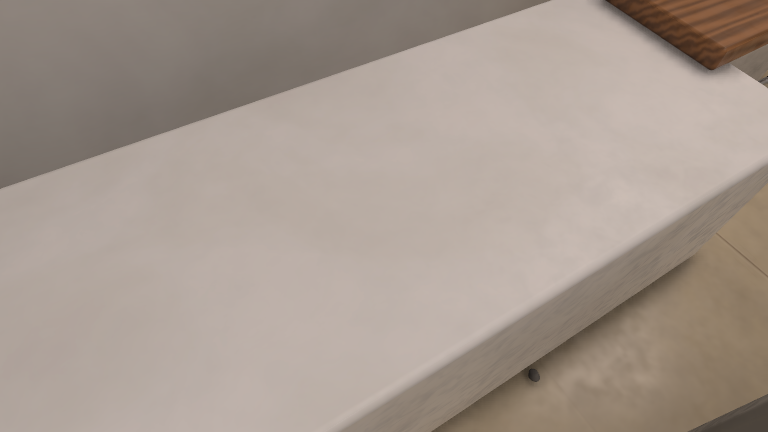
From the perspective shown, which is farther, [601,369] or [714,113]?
[601,369]

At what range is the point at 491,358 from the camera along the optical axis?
71.6 cm

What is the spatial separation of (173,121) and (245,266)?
2.309 ft

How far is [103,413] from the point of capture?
527 mm

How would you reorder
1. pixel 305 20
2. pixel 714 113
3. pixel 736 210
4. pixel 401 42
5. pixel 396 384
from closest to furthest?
pixel 396 384 → pixel 714 113 → pixel 736 210 → pixel 305 20 → pixel 401 42

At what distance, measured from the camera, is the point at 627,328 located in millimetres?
1078

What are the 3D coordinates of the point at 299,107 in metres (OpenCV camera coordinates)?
(-0.136, -0.175, 0.817)

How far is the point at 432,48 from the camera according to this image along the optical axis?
3.052 feet

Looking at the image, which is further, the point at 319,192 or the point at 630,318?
the point at 630,318

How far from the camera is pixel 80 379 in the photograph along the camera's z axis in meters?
0.546

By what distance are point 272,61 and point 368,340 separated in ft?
2.816

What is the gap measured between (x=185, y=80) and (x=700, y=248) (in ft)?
4.146

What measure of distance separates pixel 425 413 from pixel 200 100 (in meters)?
0.872

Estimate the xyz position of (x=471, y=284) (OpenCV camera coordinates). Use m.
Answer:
(0.111, 0.087, 0.641)

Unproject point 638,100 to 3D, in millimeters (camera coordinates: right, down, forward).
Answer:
(439, -199, 874)

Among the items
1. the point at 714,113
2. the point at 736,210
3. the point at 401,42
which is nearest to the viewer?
the point at 714,113

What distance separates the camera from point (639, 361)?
1.036 metres

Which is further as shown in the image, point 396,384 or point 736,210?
point 736,210

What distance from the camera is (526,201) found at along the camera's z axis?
72.6cm

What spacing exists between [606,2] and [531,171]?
1.763ft

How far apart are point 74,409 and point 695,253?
126.4 centimetres

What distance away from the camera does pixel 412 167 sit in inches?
29.67

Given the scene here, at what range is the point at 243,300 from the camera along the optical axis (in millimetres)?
611
